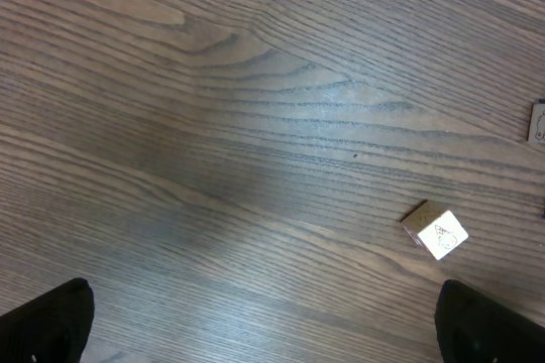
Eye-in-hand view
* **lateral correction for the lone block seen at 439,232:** Right.
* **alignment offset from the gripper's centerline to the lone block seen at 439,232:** 14cm to the right, 7cm down.
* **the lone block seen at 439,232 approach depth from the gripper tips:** 14cm.
